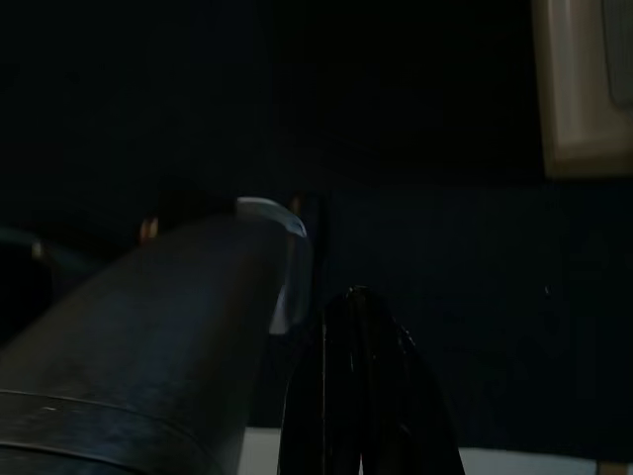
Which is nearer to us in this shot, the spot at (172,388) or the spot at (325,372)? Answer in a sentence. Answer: The spot at (325,372) is closest.
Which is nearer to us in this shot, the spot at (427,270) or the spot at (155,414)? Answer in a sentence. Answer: The spot at (155,414) is closest.
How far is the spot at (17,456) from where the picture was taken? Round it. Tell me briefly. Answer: Estimated at 8 centimeters.
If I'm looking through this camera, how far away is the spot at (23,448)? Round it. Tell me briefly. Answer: About 9 centimeters.
